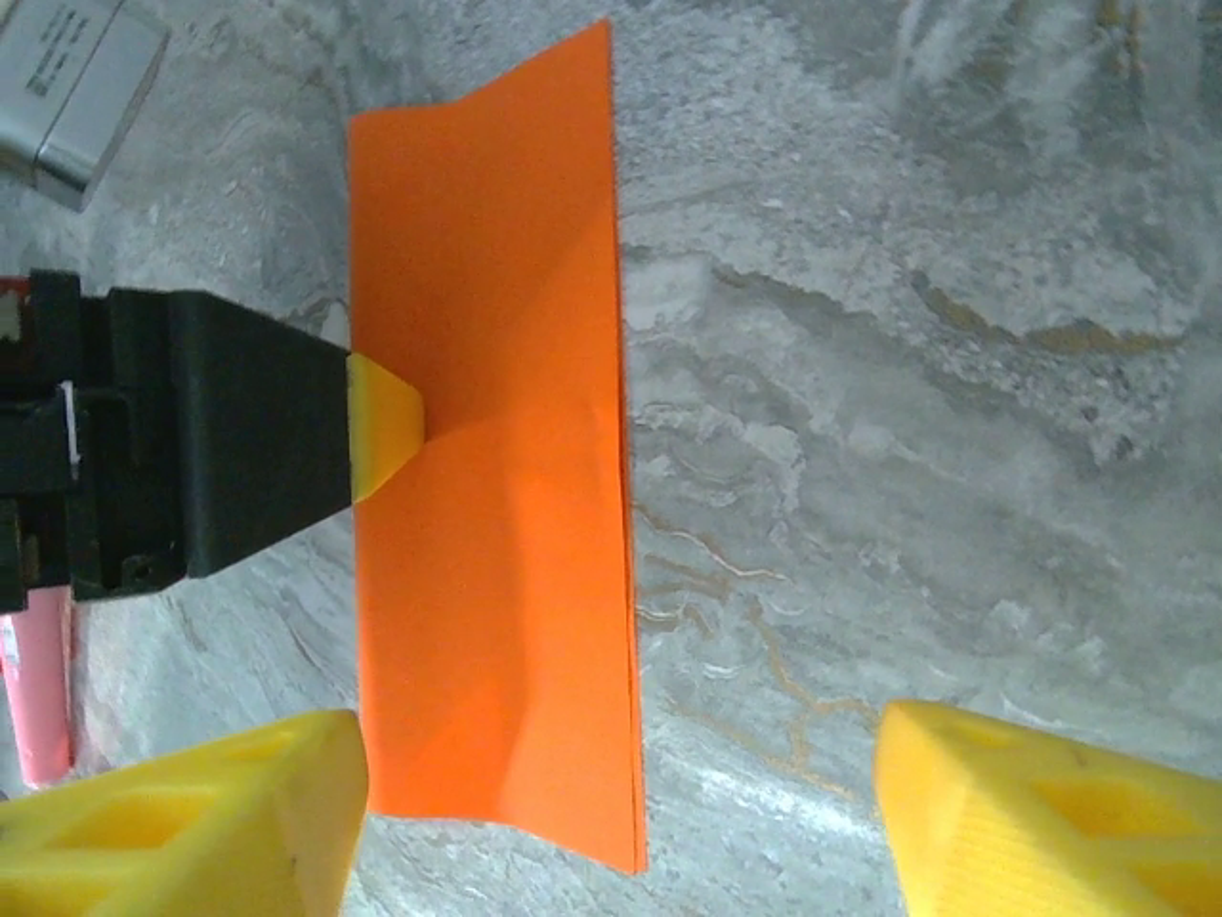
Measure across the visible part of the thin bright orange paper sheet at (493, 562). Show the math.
True size ≈ 19.6 cm
Edges: (473, 94), (505, 821)
Size in pixels = √((505 − 473)² + (821 − 94)²) = 728 px
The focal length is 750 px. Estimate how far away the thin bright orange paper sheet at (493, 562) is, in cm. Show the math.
Depth = focal length × true size ÷ size in pixels = 750 × 19.6 ÷ 728 = 20.2 cm
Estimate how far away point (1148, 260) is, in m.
0.11
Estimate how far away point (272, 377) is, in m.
0.16
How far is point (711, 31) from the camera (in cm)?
15.5
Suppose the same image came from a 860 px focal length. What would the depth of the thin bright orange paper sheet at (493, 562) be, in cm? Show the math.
Depth = focal length × true size ÷ size in pixels = 860 × 19.6 ÷ 728 = 23.2 cm
